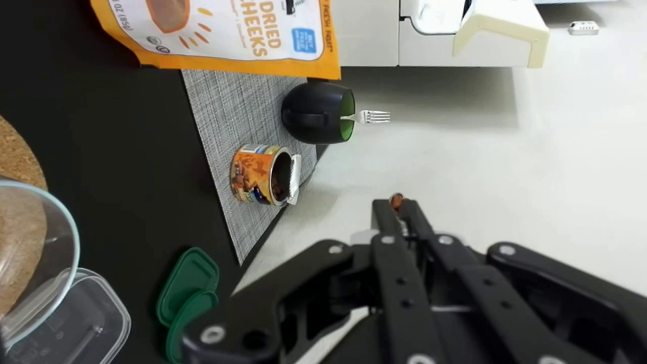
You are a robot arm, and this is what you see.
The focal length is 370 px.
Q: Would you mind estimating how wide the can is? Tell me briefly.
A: Probably around 4.1 in.
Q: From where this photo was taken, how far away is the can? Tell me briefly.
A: 19.2 in.
